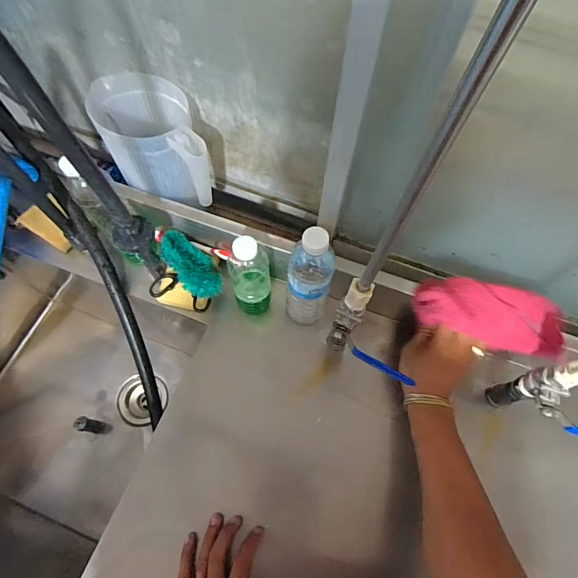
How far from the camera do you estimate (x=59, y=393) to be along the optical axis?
1007 mm

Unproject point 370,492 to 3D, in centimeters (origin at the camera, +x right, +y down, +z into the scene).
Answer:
(14.5, 36.0, 67.6)

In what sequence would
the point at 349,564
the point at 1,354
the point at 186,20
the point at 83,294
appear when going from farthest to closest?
1. the point at 83,294
2. the point at 1,354
3. the point at 349,564
4. the point at 186,20

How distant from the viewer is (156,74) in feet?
1.779

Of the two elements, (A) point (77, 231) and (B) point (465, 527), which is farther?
(A) point (77, 231)

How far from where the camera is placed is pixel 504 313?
0.480 meters

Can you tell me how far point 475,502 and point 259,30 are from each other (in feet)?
1.888

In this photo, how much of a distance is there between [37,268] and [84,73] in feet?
1.610

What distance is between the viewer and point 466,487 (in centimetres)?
42.3

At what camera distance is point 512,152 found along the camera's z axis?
0.580 meters

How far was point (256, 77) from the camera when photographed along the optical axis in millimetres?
489

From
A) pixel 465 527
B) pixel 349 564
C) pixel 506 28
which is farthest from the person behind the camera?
pixel 349 564

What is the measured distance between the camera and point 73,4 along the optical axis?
1.621 feet

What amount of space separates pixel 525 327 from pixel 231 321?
432mm

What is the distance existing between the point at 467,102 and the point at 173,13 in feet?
1.350

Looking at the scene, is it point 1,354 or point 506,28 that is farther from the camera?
point 1,354

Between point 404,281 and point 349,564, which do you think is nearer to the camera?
point 404,281

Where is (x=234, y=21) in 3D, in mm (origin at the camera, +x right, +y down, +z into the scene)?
(-63, -305, 434)

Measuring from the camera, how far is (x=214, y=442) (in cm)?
61.0

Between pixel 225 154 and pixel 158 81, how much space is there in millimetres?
141

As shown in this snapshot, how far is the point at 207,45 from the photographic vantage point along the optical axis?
0.473 m

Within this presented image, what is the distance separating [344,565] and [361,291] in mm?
474

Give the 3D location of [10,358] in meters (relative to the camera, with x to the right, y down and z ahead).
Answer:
(-0.670, 0.167, 0.917)
